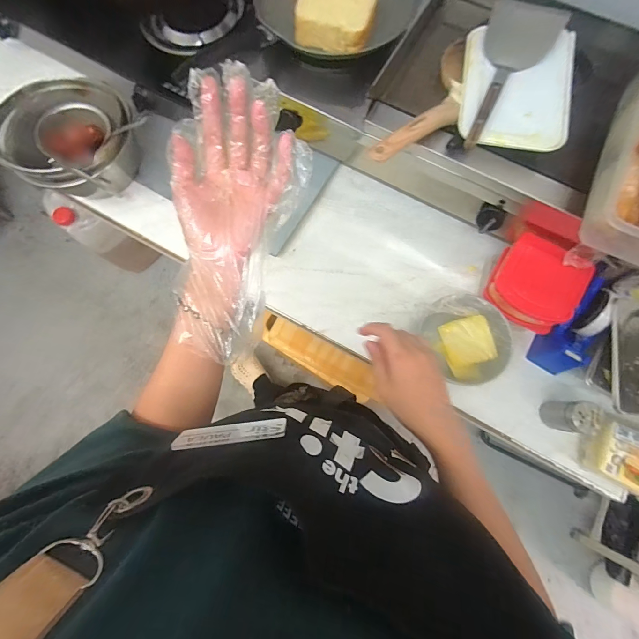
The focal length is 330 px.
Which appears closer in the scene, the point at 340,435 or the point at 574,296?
the point at 340,435

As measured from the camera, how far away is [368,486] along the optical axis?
0.245m

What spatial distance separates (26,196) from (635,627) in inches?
104.61

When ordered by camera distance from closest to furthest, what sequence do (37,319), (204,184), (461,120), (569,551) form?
(204,184) < (461,120) < (569,551) < (37,319)

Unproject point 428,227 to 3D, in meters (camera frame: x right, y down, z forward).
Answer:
(0.212, -0.177, 0.648)

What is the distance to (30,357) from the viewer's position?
1.317 meters

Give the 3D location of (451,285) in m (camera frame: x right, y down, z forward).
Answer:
(0.248, -0.065, 0.630)

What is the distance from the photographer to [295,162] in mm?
298

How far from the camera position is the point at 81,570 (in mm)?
149

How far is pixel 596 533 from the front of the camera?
1.089 meters

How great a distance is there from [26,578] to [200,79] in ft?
1.096

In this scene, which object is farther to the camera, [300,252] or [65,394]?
[65,394]

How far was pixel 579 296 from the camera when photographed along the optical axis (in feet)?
1.718

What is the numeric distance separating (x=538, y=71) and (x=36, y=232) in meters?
1.815

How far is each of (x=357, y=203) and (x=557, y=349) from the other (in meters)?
0.441

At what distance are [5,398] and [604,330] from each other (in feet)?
5.991

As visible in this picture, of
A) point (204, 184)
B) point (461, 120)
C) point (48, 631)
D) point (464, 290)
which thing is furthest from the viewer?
point (464, 290)

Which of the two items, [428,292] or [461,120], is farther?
[428,292]

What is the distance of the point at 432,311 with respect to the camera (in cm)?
54.8

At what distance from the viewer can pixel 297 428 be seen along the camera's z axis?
0.871 feet

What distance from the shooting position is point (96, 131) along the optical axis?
657mm

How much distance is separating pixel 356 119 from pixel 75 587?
27.62 inches

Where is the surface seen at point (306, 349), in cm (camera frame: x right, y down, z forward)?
(-3.6, 8.4, 92.9)
